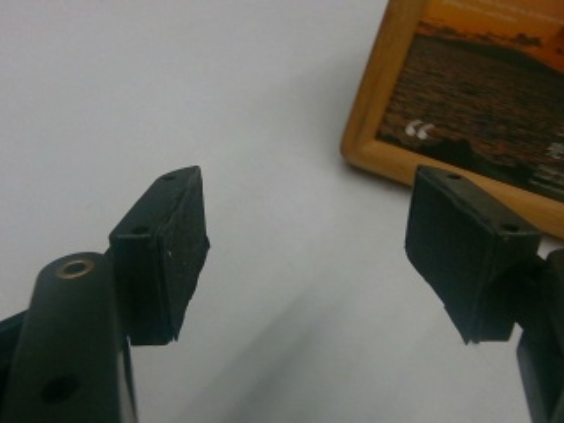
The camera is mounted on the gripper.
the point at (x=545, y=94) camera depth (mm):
154
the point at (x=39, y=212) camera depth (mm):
162
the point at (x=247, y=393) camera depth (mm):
126
